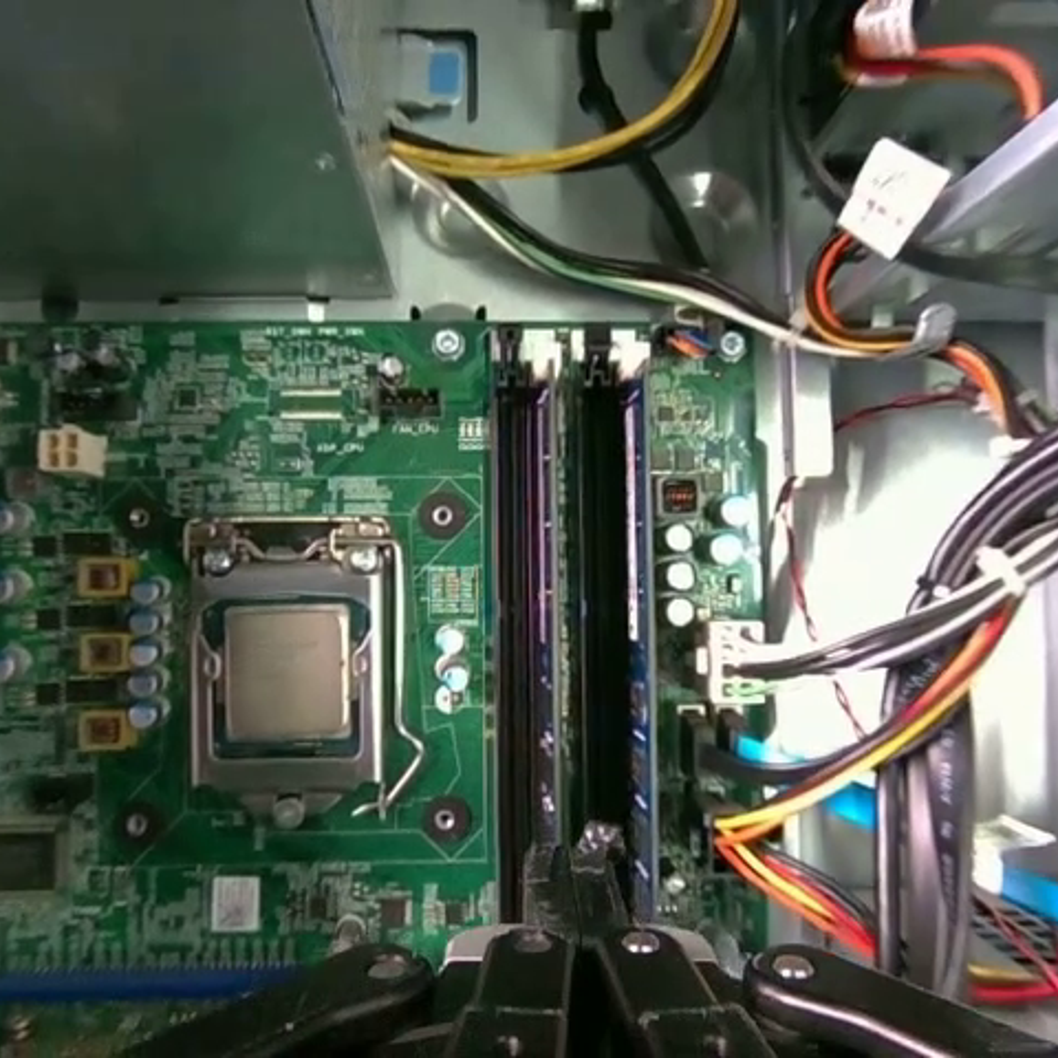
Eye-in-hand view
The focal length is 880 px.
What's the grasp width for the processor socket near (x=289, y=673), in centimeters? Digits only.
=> 3.0
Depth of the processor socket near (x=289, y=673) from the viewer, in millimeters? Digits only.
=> 211
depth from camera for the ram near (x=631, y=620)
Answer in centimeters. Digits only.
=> 20.3
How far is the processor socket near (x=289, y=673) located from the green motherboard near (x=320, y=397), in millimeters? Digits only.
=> 69
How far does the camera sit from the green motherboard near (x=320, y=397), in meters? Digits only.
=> 0.221
